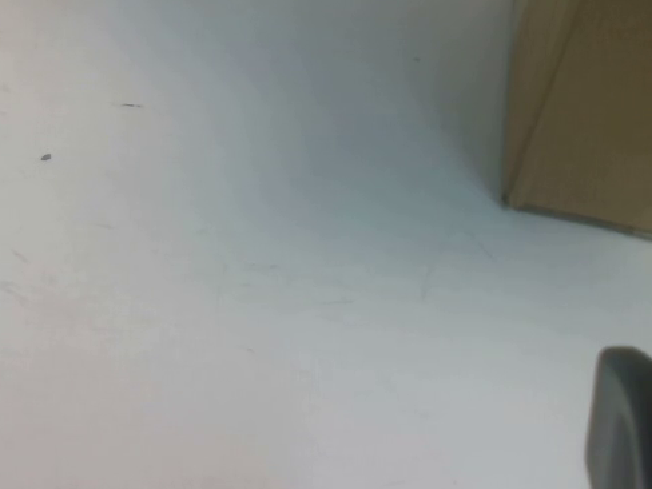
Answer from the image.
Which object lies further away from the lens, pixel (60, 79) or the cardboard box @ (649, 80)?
I'd go with pixel (60, 79).
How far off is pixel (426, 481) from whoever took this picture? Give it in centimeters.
Estimated at 23.8 centimeters.
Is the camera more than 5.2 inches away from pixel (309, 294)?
Yep.
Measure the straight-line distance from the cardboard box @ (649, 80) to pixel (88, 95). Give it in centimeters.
The distance is about 22.6 centimeters.
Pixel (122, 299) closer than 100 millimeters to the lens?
Nope.
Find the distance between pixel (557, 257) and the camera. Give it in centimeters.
Roughly 31.1 centimeters.
